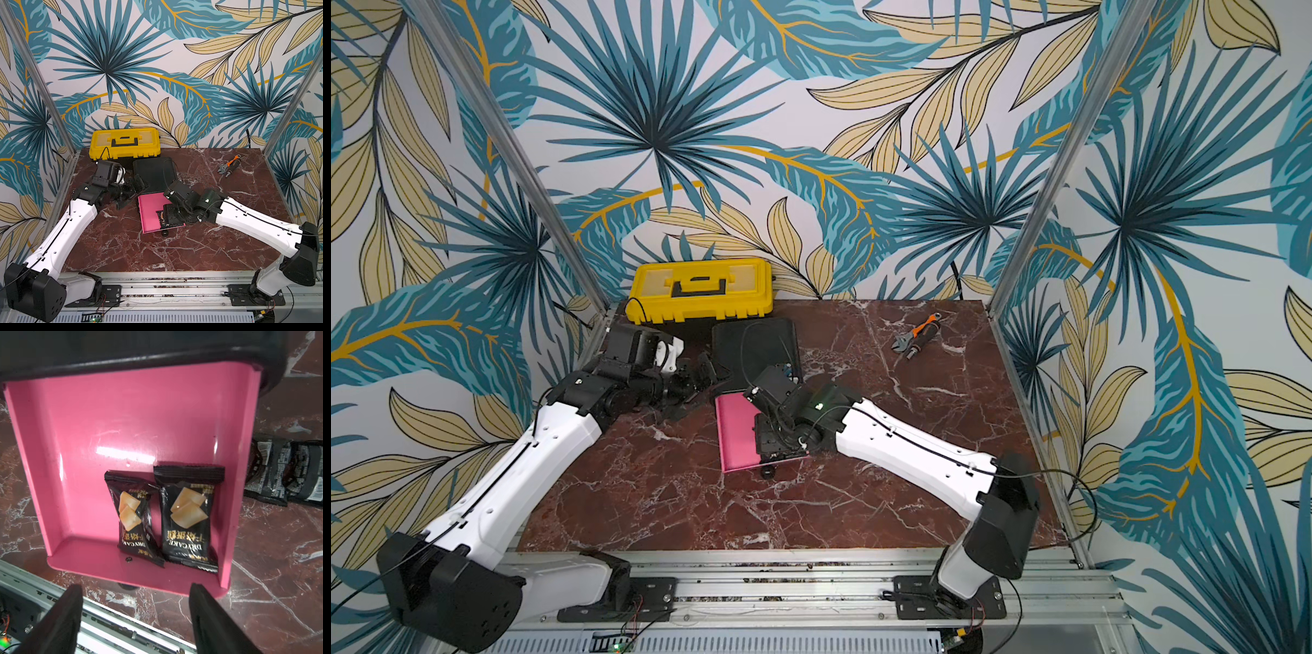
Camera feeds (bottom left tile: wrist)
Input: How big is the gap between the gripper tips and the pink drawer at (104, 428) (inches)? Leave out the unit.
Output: 4.8
